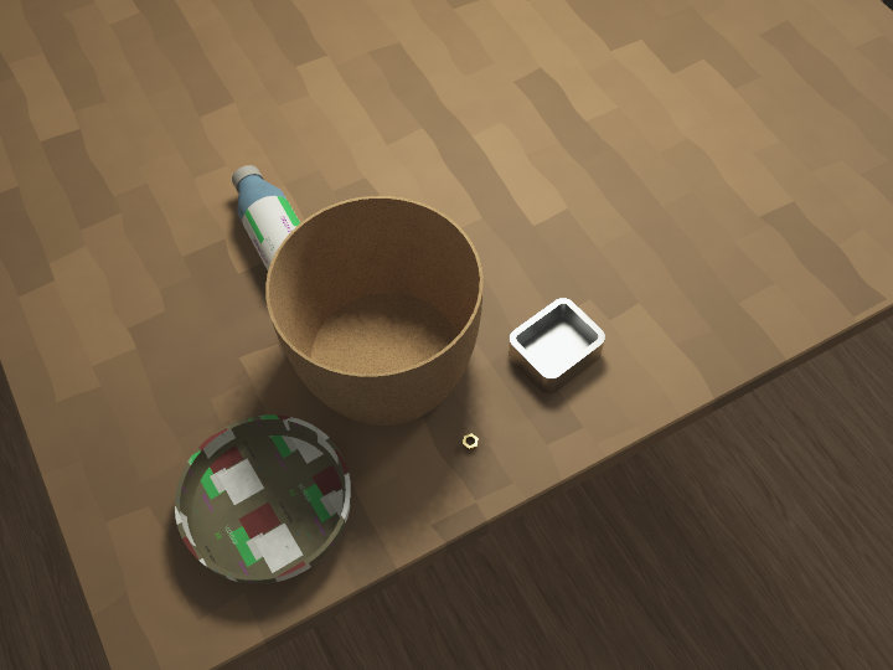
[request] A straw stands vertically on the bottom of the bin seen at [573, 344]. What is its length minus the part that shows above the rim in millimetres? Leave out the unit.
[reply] 24
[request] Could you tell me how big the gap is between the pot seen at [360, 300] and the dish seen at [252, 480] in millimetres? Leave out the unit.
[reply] 22
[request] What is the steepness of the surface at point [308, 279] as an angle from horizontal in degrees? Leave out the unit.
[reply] 82
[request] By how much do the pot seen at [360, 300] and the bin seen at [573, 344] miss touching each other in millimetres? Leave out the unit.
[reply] 34
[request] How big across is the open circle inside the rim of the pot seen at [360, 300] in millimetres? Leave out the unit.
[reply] 177
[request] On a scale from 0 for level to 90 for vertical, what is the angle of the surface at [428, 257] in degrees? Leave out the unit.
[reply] 82
